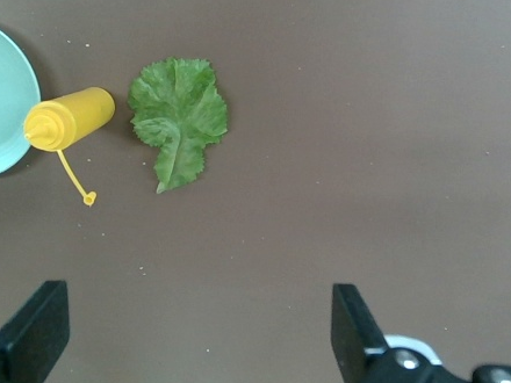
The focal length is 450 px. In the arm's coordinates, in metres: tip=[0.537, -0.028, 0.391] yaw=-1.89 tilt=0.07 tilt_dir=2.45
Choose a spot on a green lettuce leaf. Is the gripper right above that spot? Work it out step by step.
Green lettuce leaf: pixel (180, 117)
Where the gripper would land: (230, 120)
Gap right in the picture ≈ -0.060 m
Gap up in the picture ≈ 0.006 m
Picture right, in the arm's axes = (cos(yaw), sin(yaw)) = (cos(-1.89), sin(-1.89)) = (-0.314, -0.949)
Picture up, in the arm's axes = (-sin(yaw), cos(yaw)) = (0.949, -0.314)
Move = gap right × picture right + gap up × picture up = -0.060 × (-0.314, -0.949) + 0.006 × (0.949, -0.314) = (0.025, 0.055) m
Target = tip + move = (0.537, -0.028) + (0.025, 0.055) = (0.562, 0.027) m
Length of the move = √(0.025² + 0.055²) = 0.060 m
Lined up (within 0.02 m)? 0.060 ≥ 0.02, so no
